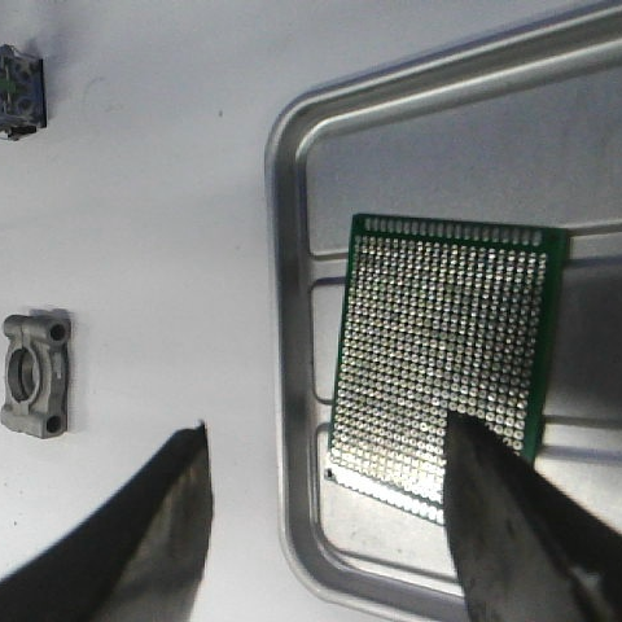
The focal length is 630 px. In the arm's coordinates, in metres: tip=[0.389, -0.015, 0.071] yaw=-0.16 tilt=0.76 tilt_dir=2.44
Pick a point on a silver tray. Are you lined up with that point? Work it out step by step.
Silver tray: at (292, 389)
Where the gripper would land if it went straight down: (481, 413)
Offset right in the image ≈ -0.063 m
Offset up in the image ≈ 0.003 m
Image right, in the arm's axes = (cos(yaw), sin(yaw)) = (cos(-0.16), sin(-0.16)) = (0.987, -0.159)
Image up, in the arm's axes = (-sin(yaw), cos(yaw)) = (0.159, 0.987)
Move = offset right * image right + offset up * image up = -0.063 * (0.987, -0.159) + 0.003 * (0.159, 0.987) = (-0.062, 0.013) m
Target = tip + move = (0.389, -0.015) + (-0.062, 0.013) = (0.327, -0.002) m
Distance to move = sqrt((-0.062)^2 + 0.013^2) = 0.063 m
Lined up (within 0.02 m)? 0.063 >= 0.02, so no
